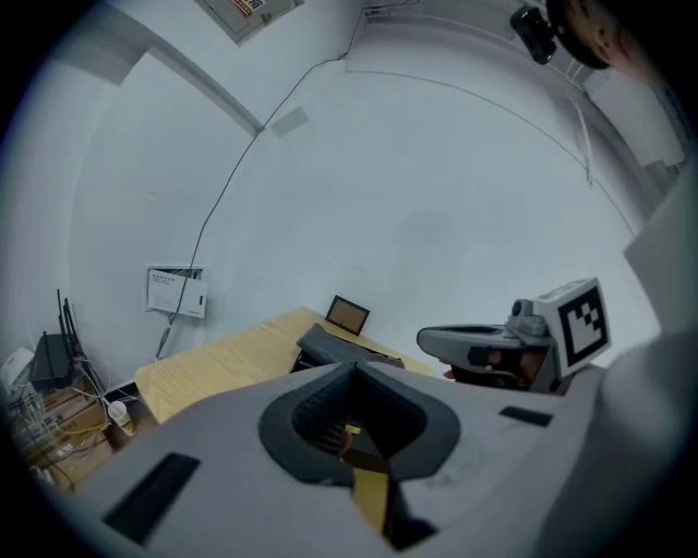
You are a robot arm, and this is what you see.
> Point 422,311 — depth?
The camera is 596 mm from point 422,311.
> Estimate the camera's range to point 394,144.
Estimated at 589 mm.
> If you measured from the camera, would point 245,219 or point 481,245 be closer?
Point 481,245 is in front.
